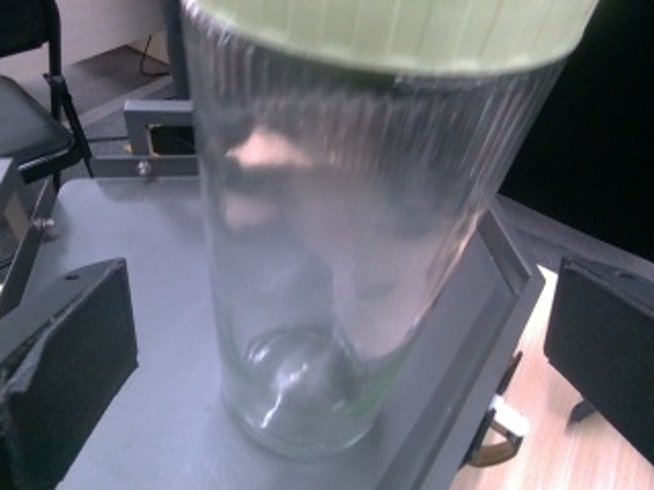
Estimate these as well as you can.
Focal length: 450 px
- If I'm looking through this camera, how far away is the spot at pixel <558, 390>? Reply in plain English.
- About 39cm.
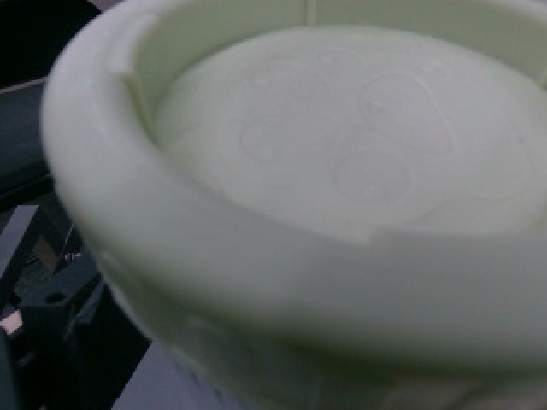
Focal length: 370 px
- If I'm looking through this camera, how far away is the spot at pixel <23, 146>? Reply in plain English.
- About 90cm.
